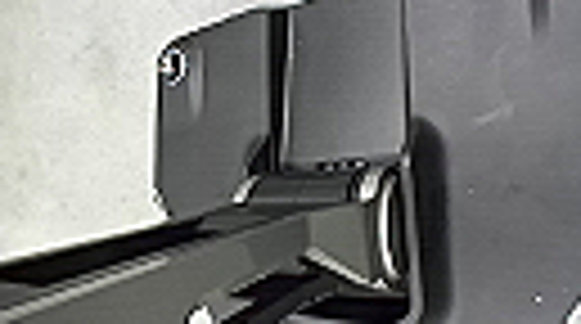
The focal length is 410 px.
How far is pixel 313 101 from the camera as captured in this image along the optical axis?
543 mm

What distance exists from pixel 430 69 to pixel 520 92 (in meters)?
0.09

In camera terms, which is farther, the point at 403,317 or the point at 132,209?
the point at 132,209

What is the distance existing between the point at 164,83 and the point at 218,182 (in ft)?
0.64

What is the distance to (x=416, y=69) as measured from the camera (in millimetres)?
432

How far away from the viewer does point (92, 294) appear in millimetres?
168

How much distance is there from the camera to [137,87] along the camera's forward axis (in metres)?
1.11

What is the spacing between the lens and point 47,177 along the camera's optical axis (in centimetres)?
136.3

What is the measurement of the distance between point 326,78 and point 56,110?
1090 millimetres

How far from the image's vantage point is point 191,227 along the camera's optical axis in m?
0.32

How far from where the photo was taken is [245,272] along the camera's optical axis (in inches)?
9.44

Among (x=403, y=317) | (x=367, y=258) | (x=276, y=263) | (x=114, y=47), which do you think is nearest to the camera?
(x=276, y=263)

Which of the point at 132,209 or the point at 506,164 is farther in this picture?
the point at 132,209

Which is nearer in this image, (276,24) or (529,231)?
(529,231)

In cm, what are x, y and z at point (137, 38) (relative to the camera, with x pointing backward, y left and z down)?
(-109.8, 39.7, -32.5)

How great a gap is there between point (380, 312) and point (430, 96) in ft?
0.76

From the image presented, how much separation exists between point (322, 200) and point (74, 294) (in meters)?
0.24

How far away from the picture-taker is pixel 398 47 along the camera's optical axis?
1.583 ft

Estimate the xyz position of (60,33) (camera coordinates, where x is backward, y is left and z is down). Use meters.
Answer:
(-1.276, 0.684, -0.386)

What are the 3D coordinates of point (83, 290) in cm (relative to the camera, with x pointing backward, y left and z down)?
(-16.7, 8.1, 5.1)

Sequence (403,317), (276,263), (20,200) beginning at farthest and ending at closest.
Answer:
(20,200), (403,317), (276,263)

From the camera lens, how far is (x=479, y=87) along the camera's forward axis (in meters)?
0.40

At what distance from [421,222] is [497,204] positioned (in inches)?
2.94
